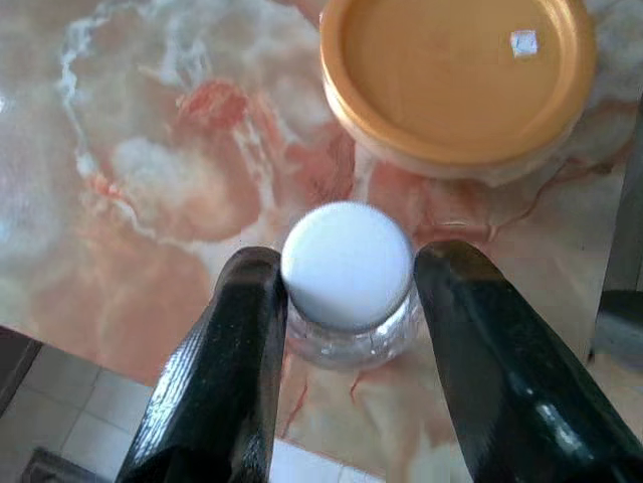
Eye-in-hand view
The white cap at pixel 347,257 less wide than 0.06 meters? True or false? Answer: True.
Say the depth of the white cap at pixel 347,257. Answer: The depth is 3.7 inches.
